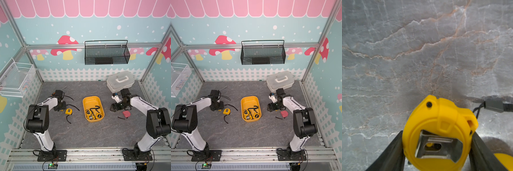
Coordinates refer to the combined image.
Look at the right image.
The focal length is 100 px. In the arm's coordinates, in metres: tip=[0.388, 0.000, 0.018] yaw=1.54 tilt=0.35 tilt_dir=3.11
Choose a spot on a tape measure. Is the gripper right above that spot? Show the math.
Tape measure: pixel (437, 116)
Spot straight below the gripper: (436, 136)
Offset right in the image ≈ 0.001 m
Offset up in the image ≈ 0.029 m
Image right, in the arm's axes = (cos(yaw), sin(yaw)) = (cos(1.54), sin(1.54)) = (0.031, 1.000)
Image up, in the arm's axes = (-sin(yaw), cos(yaw)) = (-1.000, 0.031)
Move = offset right × image right + offset up × image up = 0.001 × (0.031, 1.000) + 0.029 × (-1.000, 0.031) = (-0.029, 0.002) m
Target = tip + move = (0.388, 0.000) + (-0.029, 0.002) = (0.359, 0.002) m
Distance to move = √((-0.029)² + 0.002²) = 0.029 m
Lined up (within 0.02 m)? 0.029 ≥ 0.02, so no
